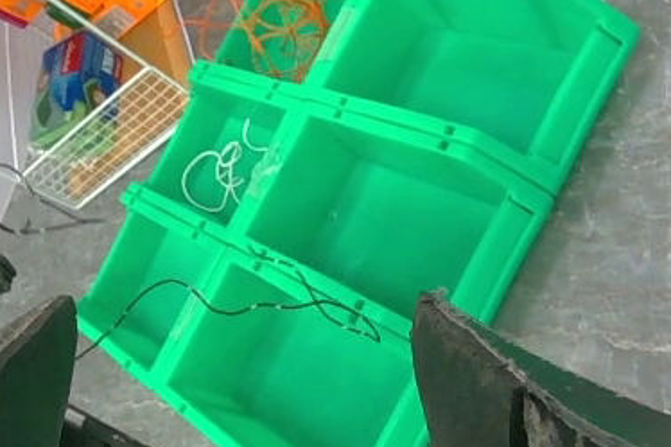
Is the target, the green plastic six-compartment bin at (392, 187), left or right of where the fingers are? That's right.
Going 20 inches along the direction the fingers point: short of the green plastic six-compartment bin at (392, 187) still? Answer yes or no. No.
